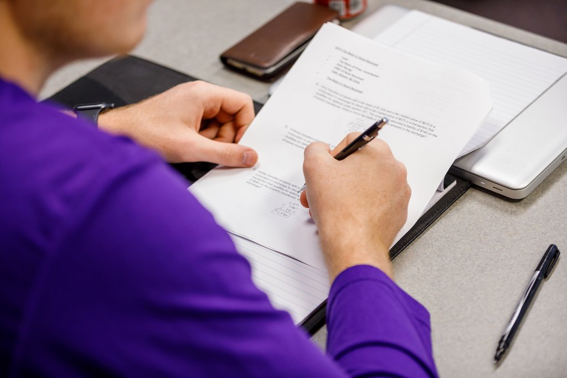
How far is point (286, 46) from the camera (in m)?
1.843
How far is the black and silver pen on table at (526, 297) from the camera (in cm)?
151.7
